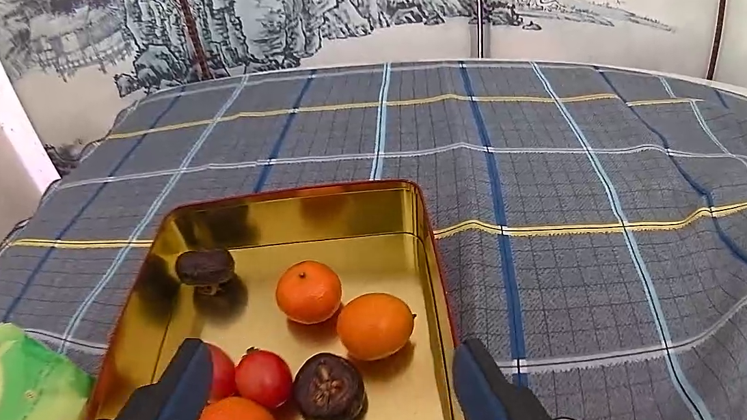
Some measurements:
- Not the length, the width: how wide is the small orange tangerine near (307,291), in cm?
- 3.9 centimeters
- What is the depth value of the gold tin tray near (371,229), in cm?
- 29.7 centimeters
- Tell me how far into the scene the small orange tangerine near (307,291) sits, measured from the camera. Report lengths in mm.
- 240 millimeters
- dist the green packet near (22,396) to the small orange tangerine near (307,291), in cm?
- 18.2 centimeters
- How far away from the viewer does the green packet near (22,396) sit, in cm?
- 17.6 centimeters
